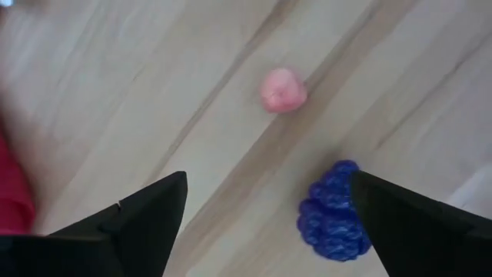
Before grasping the purple grapes, should you move the gripper right?
Yes
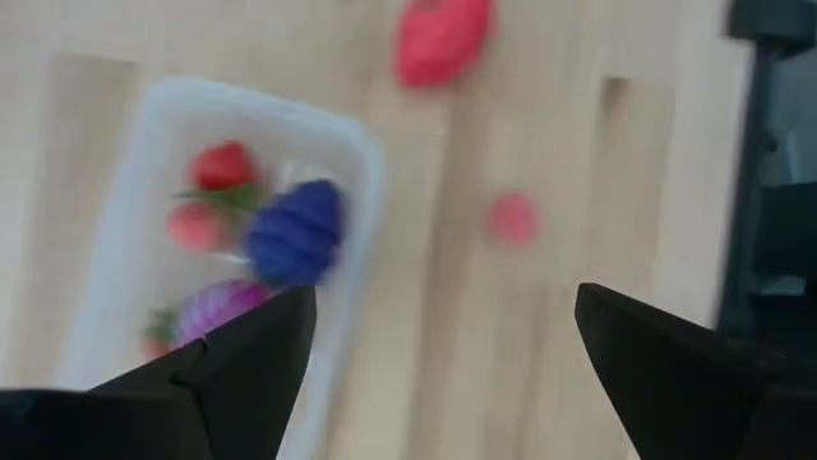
Before grasping the red strawberry at [225, 166], should you move the gripper right?
No
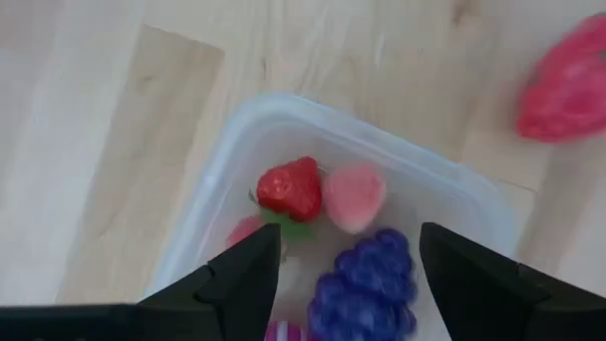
Before grasping the red strawberry at [291, 189], should you move the gripper right?
No
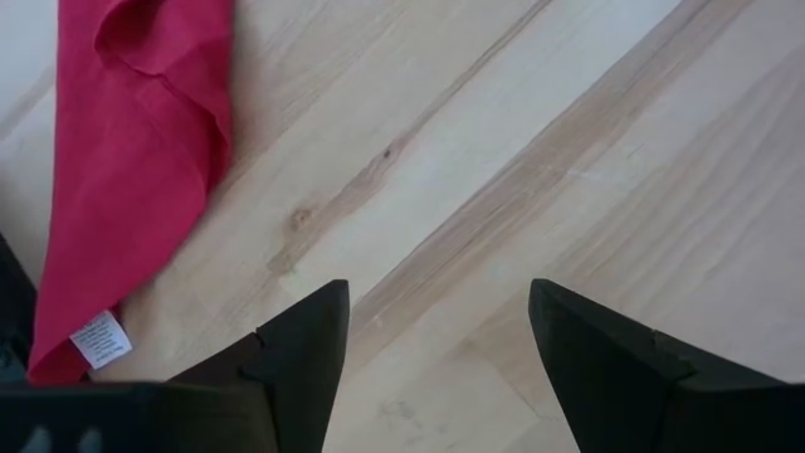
Before grasping the cloth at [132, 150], should you move the gripper right?
No
